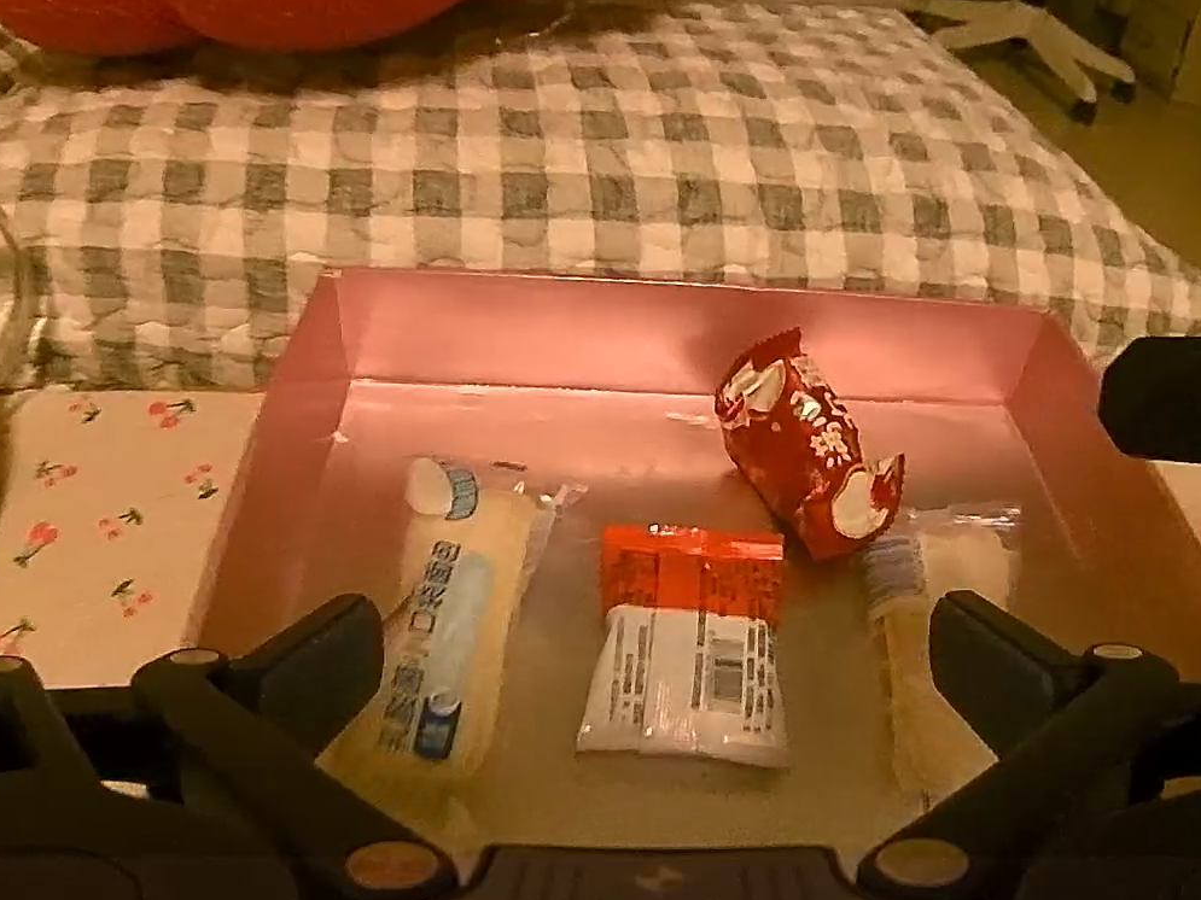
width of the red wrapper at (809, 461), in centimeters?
My estimate is 4 centimeters.

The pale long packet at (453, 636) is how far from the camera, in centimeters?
The camera is 20 centimeters from the pale long packet at (453, 636).

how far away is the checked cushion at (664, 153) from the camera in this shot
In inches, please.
I'd say 12 inches.

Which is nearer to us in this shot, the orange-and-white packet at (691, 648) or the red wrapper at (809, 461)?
That would be the orange-and-white packet.

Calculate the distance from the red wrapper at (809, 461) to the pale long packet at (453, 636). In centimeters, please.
That's roughly 11 centimeters.

